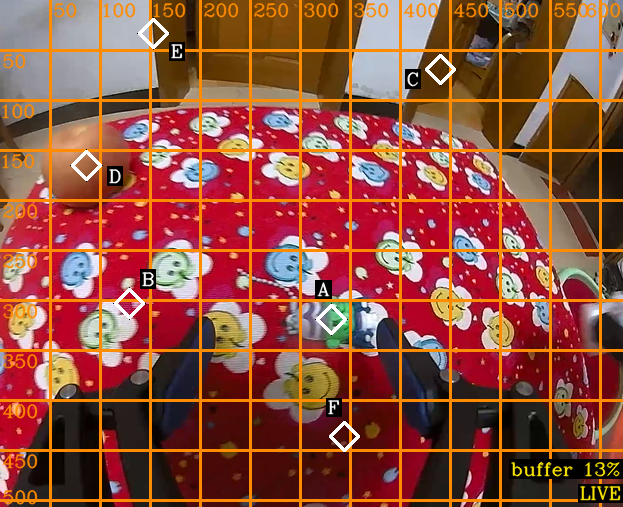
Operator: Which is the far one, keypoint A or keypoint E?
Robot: keypoint E
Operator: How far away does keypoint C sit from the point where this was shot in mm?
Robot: 1490
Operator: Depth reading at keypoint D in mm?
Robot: 139
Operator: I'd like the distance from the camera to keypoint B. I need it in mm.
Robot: 134
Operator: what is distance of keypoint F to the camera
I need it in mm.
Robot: 117
